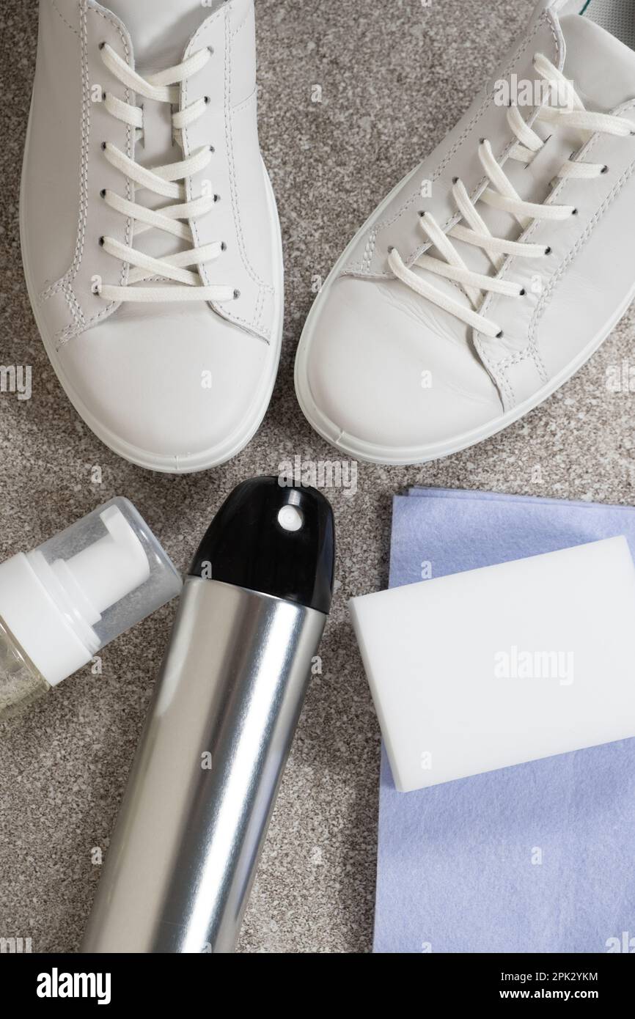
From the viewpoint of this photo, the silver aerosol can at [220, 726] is 39.7 centimetres away.
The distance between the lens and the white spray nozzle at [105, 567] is 39.5 centimetres.
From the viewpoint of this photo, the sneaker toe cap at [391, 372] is 42.1 centimetres away.
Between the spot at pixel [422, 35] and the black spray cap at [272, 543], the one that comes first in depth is the black spray cap at [272, 543].
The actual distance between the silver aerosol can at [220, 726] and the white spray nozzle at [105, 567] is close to 7.3 centimetres.
